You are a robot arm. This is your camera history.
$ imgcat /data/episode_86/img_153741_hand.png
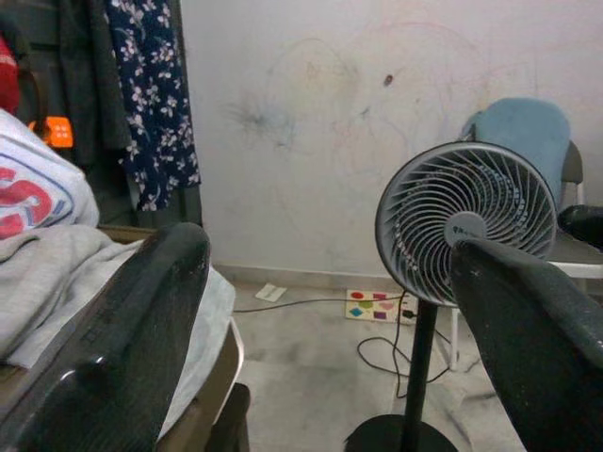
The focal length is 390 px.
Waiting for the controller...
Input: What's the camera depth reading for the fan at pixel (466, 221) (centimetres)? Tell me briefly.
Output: The depth is 56.2 centimetres.
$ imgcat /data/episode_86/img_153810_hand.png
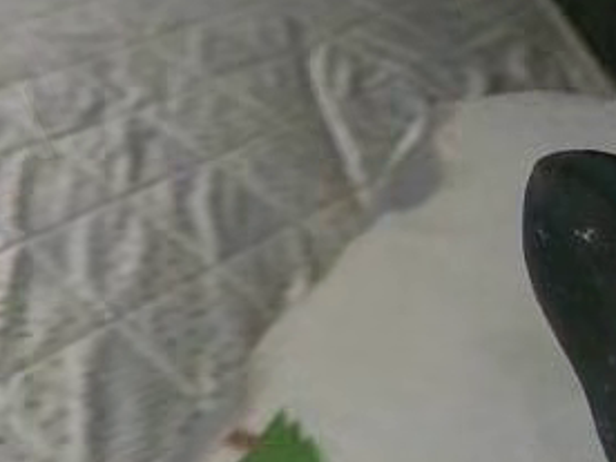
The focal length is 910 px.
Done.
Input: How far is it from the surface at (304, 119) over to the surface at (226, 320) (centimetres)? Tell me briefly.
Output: ~26.4 centimetres
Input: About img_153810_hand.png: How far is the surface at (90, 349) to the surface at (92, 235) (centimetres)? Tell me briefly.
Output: About 10.6 centimetres apart.
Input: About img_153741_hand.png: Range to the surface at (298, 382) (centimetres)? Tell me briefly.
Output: I'd estimate 113.1 centimetres.
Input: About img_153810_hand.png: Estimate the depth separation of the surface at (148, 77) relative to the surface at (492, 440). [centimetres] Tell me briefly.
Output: It's 43.6 centimetres deeper.
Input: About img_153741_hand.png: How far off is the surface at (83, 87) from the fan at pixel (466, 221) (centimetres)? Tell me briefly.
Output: I get 83.6 centimetres.
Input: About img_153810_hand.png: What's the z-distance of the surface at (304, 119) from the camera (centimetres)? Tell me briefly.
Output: It's roughly 82.3 centimetres from the lens.
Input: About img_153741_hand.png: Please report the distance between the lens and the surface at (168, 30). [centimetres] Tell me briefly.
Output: Maybe 108.7 centimetres.
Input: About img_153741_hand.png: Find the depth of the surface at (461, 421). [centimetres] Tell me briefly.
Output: That's 99.7 centimetres.
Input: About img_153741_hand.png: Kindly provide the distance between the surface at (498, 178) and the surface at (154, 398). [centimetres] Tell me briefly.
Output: Roughly 58.6 centimetres.
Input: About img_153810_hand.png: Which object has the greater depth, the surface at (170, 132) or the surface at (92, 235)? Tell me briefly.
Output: I think the surface at (170, 132).
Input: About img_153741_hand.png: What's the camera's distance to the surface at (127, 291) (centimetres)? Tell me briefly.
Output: Approximately 6.6 centimetres.
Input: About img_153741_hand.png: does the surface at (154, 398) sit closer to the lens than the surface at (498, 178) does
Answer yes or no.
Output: yes
